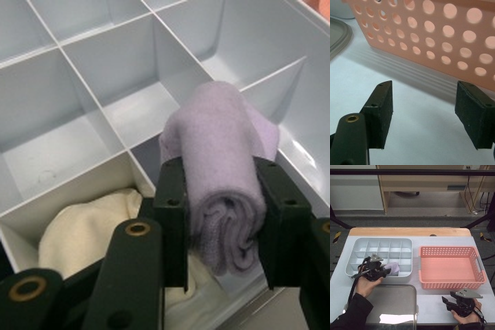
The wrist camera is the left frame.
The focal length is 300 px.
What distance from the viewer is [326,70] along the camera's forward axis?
0.164m

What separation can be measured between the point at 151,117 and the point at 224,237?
0.461ft

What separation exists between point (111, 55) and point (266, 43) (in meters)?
0.102

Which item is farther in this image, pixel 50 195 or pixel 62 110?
pixel 62 110

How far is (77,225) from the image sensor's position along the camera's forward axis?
0.122 m

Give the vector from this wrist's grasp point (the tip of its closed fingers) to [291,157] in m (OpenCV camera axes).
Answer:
(0.068, -0.013, 0.087)

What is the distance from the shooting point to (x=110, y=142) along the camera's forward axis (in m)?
0.176

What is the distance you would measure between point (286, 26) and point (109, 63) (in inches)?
4.48

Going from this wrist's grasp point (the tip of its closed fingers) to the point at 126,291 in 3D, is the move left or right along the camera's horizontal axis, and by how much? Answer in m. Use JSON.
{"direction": "left", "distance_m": 0.025}

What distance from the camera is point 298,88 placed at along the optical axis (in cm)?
18.8

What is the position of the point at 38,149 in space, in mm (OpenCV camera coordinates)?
(-83, -11, 204)

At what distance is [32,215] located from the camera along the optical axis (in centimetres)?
13.6

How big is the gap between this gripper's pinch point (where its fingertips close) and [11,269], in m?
0.088

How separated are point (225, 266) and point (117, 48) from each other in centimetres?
15.5

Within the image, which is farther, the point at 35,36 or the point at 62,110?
the point at 35,36

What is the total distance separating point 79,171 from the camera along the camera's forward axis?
7.71 inches

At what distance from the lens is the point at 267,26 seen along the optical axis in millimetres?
187

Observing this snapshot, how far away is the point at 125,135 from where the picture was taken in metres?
0.209

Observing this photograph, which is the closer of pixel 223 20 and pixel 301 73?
pixel 301 73

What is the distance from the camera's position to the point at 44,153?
0.663 feet

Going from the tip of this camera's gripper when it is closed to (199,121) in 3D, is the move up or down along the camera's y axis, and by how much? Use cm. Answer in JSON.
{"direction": "up", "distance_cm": 2.2}

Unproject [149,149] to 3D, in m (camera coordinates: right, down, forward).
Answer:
(-0.008, -0.008, 0.151)

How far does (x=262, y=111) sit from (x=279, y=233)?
140 millimetres

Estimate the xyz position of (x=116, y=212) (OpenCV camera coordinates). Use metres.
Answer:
(-0.023, 0.022, 0.143)

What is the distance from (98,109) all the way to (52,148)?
0.064 meters

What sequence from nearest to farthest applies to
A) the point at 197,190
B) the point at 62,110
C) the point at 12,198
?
the point at 197,190 < the point at 12,198 < the point at 62,110

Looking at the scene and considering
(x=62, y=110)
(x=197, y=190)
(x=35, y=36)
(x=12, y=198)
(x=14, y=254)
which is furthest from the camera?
(x=35, y=36)
